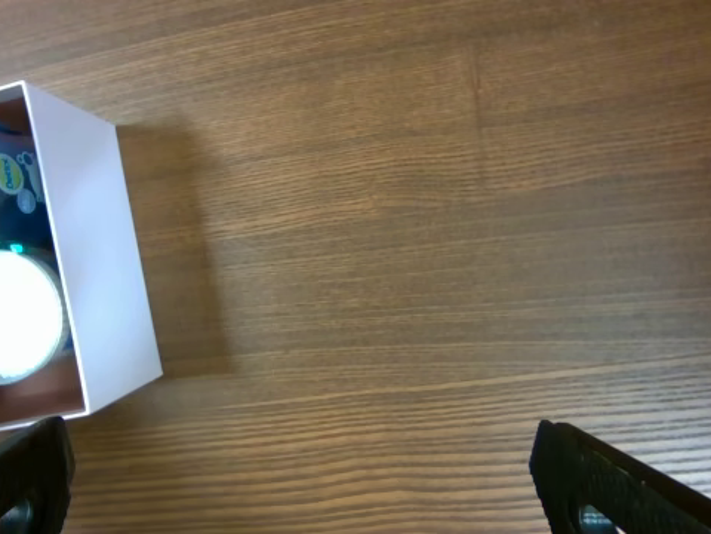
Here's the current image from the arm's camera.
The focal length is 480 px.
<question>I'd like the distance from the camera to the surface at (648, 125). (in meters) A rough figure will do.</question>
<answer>It's roughly 0.32 m from the lens.</answer>
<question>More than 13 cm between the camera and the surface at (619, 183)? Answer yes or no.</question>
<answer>Yes.</answer>
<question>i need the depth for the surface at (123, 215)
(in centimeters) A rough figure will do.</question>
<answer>The surface at (123, 215) sits about 33 cm away.</answer>
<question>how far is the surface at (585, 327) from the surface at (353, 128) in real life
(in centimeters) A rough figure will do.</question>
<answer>It's about 20 cm.</answer>
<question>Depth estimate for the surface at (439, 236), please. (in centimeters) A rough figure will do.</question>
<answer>I'd say 33 cm.</answer>
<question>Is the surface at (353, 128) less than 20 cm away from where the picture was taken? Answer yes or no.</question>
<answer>No.</answer>
